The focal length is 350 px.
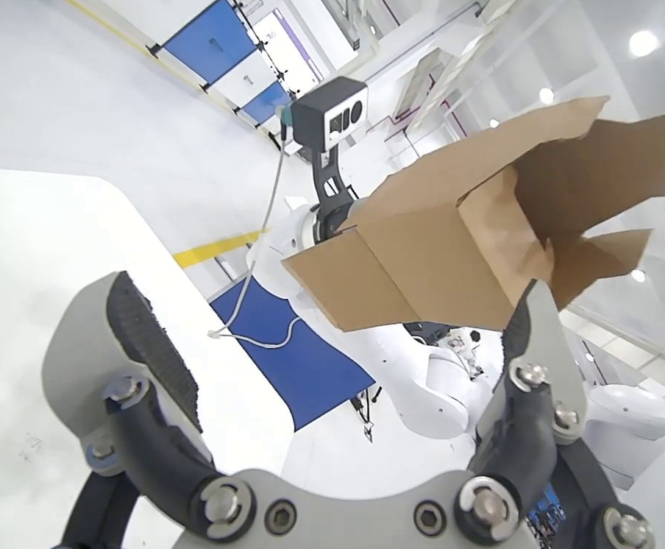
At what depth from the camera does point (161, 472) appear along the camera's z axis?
0.226 ft

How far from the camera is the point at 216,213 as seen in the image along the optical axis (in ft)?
9.826

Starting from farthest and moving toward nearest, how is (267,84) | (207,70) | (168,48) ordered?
(267,84), (207,70), (168,48)

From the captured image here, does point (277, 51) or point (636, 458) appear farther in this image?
point (277, 51)

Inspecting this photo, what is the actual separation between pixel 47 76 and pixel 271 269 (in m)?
2.480

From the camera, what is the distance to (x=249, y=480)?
65 mm

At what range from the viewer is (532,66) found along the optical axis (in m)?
4.740

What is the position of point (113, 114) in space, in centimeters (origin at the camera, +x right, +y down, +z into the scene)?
(-149.0, -108.8, 241.2)

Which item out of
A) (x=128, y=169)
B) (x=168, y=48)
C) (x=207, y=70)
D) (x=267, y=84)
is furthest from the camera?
(x=267, y=84)

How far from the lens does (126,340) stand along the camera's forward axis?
3.41 inches

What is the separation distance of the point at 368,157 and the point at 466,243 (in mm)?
7037

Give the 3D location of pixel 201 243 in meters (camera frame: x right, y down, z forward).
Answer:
(-0.901, -0.211, 2.482)

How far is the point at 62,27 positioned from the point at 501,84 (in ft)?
18.810

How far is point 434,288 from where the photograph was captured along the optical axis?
0.194 meters

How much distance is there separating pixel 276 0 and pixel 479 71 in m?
3.782

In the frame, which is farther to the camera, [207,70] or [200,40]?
[207,70]

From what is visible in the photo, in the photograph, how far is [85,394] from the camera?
8.0 cm

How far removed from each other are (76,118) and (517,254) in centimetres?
255.5

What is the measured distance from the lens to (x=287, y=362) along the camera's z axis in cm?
135.8

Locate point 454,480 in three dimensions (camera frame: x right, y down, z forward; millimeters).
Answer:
(22, 37, 62)

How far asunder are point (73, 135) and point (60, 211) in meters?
1.821

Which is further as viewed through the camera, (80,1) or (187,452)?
(80,1)

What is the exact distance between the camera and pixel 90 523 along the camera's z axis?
2.83 inches
